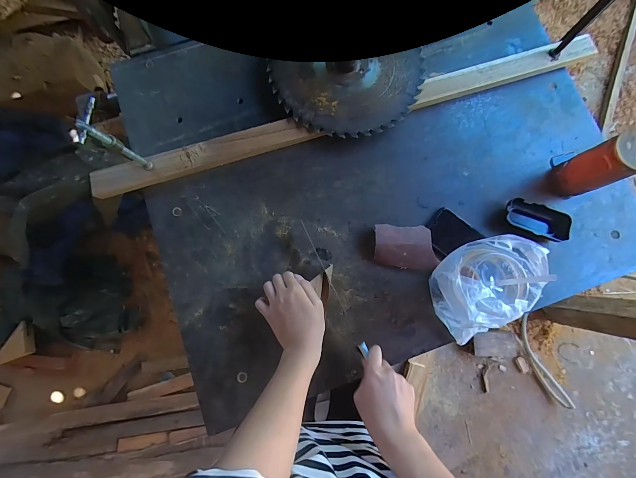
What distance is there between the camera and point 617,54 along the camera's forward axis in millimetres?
1352

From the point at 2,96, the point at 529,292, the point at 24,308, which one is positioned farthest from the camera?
the point at 2,96

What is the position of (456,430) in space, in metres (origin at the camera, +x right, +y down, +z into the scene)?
(0.552, 0.758, 1.139)

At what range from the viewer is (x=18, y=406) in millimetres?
1081

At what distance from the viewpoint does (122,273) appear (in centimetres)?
115.1

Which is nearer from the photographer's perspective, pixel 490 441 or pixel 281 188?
pixel 281 188

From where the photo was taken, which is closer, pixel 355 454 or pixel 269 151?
pixel 355 454

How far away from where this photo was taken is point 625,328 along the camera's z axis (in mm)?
874

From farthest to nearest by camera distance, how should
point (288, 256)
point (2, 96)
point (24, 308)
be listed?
point (2, 96) → point (24, 308) → point (288, 256)

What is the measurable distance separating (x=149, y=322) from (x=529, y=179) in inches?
52.22

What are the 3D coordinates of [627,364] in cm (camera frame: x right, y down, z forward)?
(128.3, 51.8, 118.8)

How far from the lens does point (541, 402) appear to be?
1.160 meters

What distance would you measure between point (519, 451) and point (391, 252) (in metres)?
1.234

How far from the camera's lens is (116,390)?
111.5cm

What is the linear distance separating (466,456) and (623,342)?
82.2 cm

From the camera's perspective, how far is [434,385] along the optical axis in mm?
1156

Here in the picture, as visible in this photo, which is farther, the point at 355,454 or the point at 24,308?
the point at 24,308

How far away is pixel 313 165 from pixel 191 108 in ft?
0.850

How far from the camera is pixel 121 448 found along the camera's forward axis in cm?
107.6

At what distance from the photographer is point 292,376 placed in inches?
13.88

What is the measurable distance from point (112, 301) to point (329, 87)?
1.149 m

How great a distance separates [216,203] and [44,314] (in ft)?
3.477

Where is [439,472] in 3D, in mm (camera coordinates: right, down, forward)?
(140, 267, 329)
